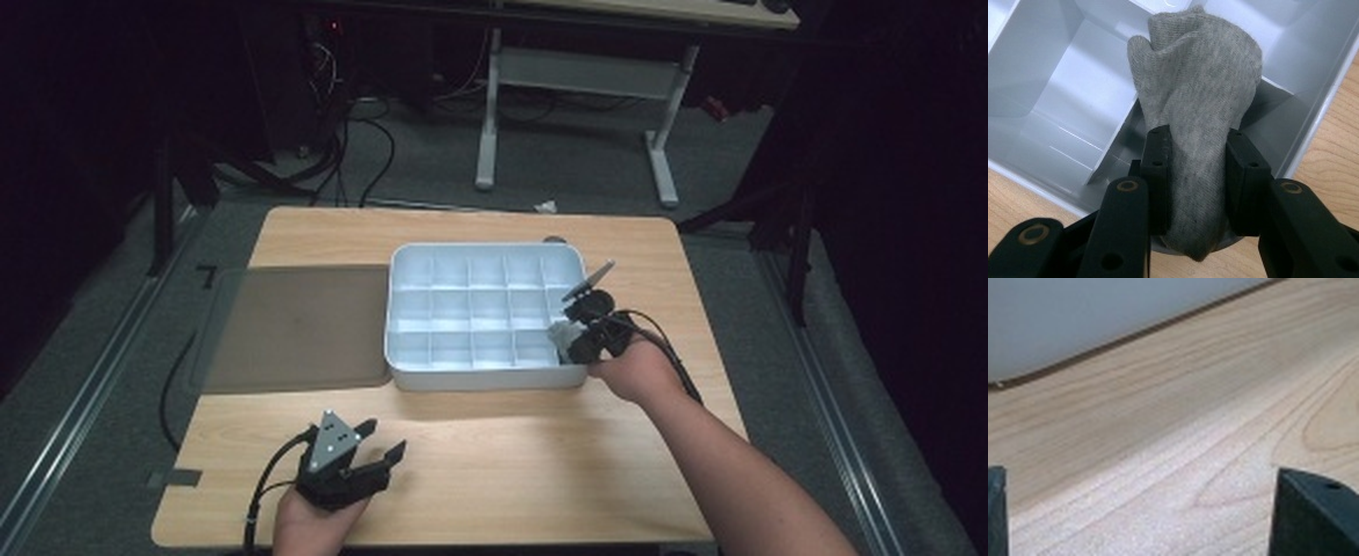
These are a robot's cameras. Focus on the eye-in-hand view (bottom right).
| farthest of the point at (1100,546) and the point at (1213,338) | the point at (1213,338) |
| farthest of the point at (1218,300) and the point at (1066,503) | the point at (1218,300) |
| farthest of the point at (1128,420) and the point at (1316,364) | the point at (1316,364) |
